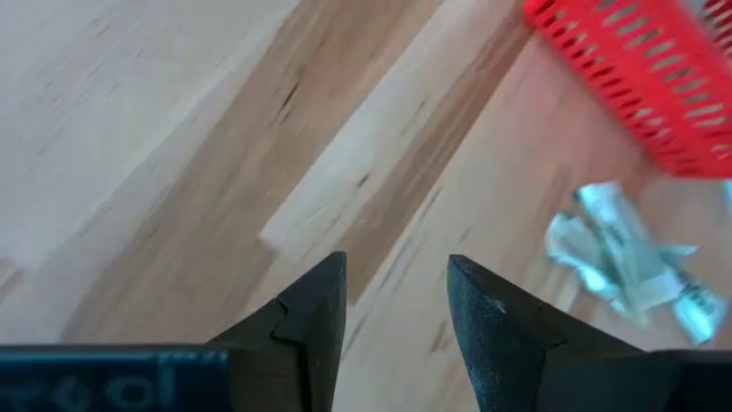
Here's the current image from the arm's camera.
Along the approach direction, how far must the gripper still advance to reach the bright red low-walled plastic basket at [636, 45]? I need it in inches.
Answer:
Around 3 inches forward.
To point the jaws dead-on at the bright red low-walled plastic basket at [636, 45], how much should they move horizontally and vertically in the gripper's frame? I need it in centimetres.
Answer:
It's 11 centimetres to the right and 7 centimetres up in the gripper's frame.
